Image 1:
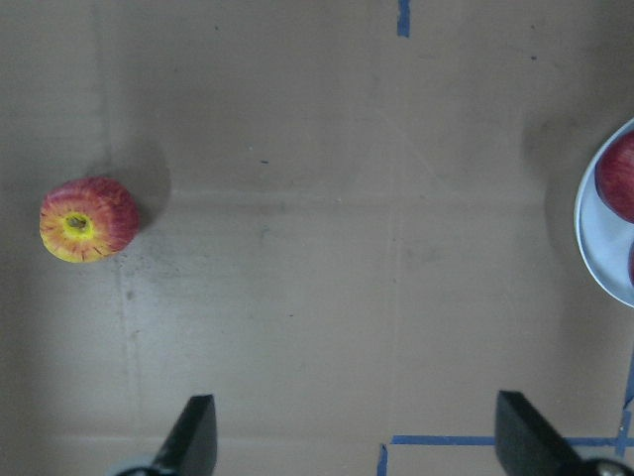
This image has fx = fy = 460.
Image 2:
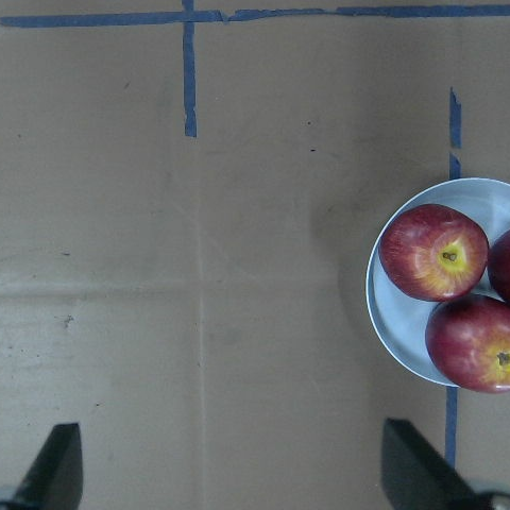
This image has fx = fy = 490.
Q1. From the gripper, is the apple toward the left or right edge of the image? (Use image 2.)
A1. right

